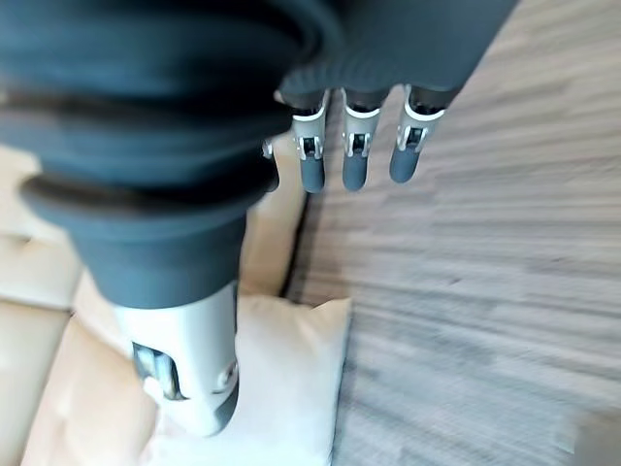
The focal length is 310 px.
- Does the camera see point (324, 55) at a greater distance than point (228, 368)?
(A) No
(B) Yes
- A
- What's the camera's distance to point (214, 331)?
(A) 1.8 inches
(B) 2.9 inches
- B
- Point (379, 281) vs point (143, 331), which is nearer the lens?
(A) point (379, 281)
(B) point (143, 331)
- B
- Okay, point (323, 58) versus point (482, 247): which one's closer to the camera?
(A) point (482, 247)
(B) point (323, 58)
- B
